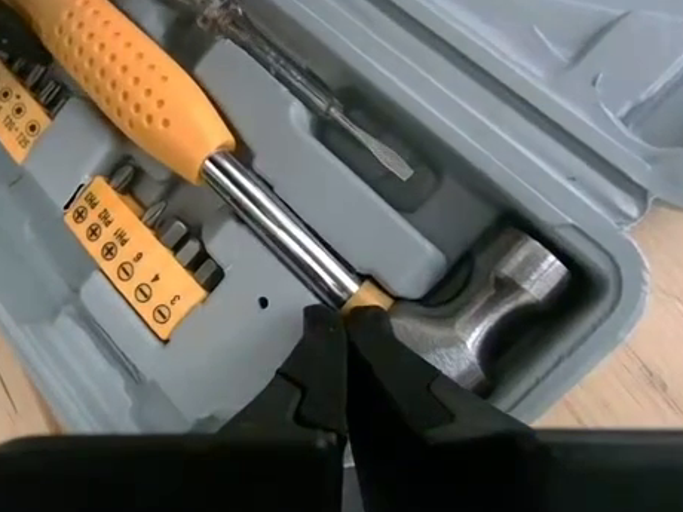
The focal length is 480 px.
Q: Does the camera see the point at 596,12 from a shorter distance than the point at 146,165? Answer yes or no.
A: yes
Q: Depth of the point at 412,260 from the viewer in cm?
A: approximately 10.5 centimetres
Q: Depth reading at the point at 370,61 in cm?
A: approximately 10.7 centimetres
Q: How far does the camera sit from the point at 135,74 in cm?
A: approximately 11.4 centimetres
